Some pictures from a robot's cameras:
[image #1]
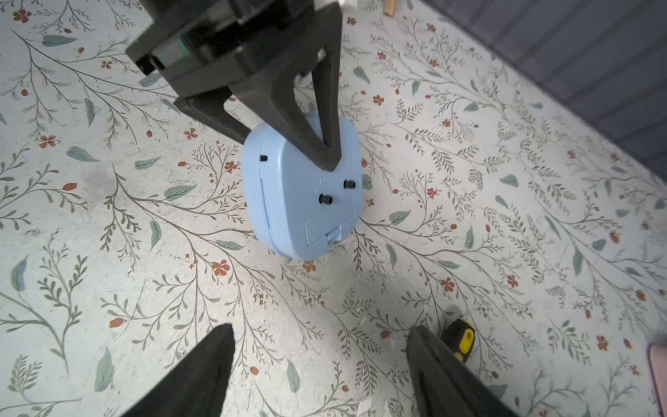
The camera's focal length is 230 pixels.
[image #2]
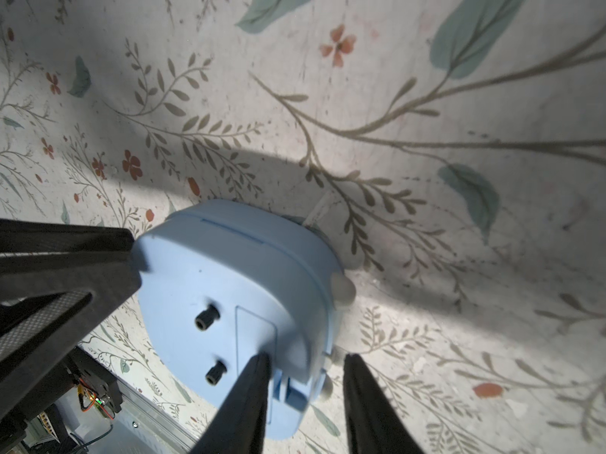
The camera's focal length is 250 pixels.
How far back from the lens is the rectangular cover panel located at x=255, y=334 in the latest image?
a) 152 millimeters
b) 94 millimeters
b
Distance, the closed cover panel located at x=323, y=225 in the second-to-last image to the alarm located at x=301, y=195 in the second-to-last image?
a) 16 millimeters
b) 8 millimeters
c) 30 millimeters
c
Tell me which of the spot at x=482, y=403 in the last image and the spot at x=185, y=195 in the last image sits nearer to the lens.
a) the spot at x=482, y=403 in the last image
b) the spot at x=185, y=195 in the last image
a
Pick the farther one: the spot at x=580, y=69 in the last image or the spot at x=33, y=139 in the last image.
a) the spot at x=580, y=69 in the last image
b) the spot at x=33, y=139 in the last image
b
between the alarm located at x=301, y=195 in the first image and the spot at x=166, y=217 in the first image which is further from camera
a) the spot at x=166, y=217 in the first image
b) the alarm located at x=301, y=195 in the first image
a
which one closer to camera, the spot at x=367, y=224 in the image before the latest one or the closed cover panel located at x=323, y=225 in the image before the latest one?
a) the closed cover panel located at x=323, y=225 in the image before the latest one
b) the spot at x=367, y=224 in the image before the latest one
a
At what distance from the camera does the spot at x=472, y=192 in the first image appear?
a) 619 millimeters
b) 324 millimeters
b
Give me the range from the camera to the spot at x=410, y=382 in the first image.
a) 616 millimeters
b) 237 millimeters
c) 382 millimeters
b
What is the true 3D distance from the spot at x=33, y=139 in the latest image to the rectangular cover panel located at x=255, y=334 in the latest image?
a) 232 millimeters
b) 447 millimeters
a
